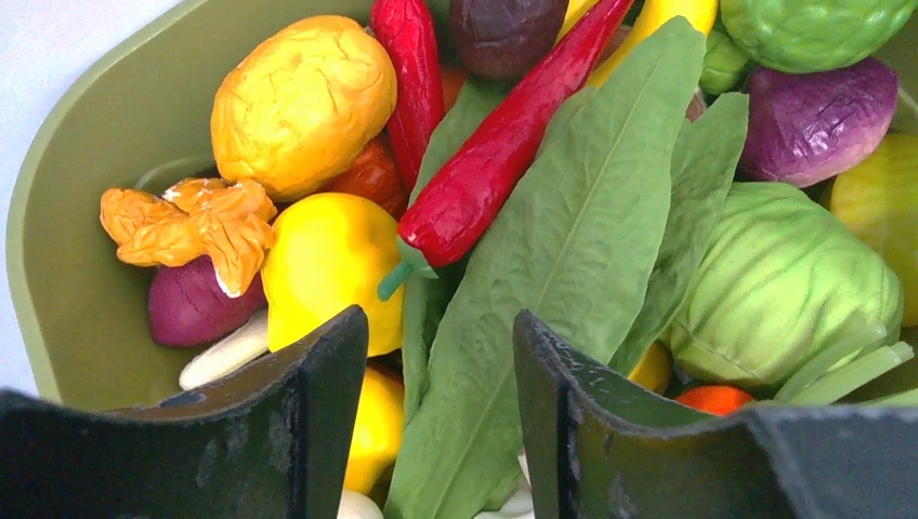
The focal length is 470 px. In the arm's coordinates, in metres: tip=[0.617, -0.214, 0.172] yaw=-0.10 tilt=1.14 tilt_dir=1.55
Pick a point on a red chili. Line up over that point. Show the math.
Red chili: at (419, 80)
Going straight down, the gripper lands at: (456, 327)
Gap right in the picture ≈ -0.017 m
Gap up in the picture ≈ 0.109 m
Picture right, in the arm's axes = (cos(yaw), sin(yaw)) = (cos(-0.10), sin(-0.10)) = (0.995, -0.100)
Picture up, in the arm's axes = (-sin(yaw), cos(yaw)) = (0.100, 0.995)
Move = gap right × picture right + gap up × picture up = -0.017 × (0.995, -0.100) + 0.109 × (0.100, 0.995) = (-0.006, 0.110) m
Target = tip + move = (0.617, -0.214) + (-0.006, 0.110) = (0.611, -0.104) m
Length of the move = √((-0.006)² + 0.110²) = 0.110 m
Already lined up (within 0.02 m)? 0.110 ≥ 0.02, so no
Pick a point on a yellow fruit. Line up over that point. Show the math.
Yellow fruit: at (304, 102)
Going straight down, the gripper lands at: (456, 327)
Gap right in the picture ≈ -0.052 m
Gap up in the picture ≈ 0.081 m
Picture right, in the arm's axes = (cos(yaw), sin(yaw)) = (cos(-0.10), sin(-0.10)) = (0.995, -0.100)
Picture up, in the arm's axes = (-sin(yaw), cos(yaw)) = (0.100, 0.995)
Move = gap right × picture right + gap up × picture up = -0.052 × (0.995, -0.100) + 0.081 × (0.100, 0.995) = (-0.044, 0.086) m
Target = tip + move = (0.617, -0.214) + (-0.044, 0.086) = (0.573, -0.128) m
Length of the move = √((-0.044)² + 0.086²) = 0.097 m
Already lined up (within 0.02 m)? 0.097 ≥ 0.02, so no
